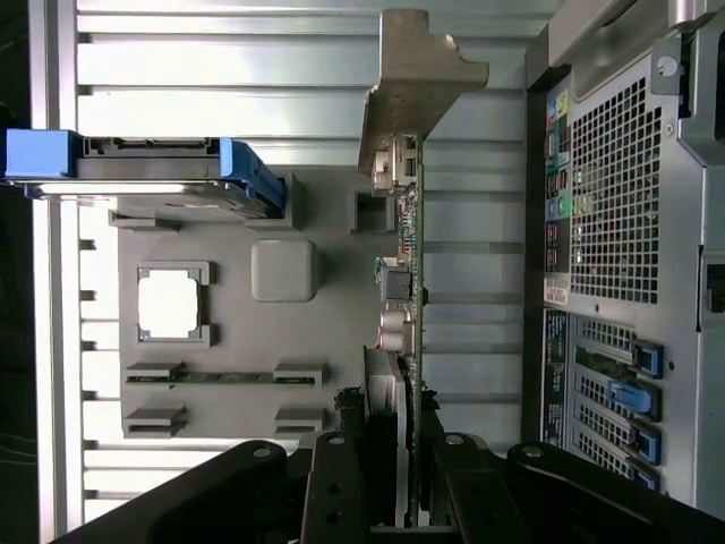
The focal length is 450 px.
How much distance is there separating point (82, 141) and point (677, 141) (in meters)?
0.261

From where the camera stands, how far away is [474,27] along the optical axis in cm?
34.0

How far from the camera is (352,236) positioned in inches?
13.53

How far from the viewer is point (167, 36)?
1.131 ft

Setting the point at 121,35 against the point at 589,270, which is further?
the point at 121,35

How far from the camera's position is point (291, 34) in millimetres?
343

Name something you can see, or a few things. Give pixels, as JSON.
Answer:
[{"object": "gpu", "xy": [411, 260]}]

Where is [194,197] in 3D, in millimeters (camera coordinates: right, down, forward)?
(-78, -37, 207)

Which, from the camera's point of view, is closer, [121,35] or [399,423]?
[399,423]

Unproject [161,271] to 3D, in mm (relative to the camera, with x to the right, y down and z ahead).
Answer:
(-148, -5, 330)

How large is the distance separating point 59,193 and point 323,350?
0.205 metres

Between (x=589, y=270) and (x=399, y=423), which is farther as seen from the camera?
(x=589, y=270)

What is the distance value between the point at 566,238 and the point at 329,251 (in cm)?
16.9

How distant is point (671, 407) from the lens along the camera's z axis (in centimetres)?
19.8

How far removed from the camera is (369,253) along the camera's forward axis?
1.130 feet

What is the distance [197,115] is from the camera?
0.347m

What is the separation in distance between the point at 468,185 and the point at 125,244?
0.269 meters

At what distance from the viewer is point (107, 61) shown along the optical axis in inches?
13.61
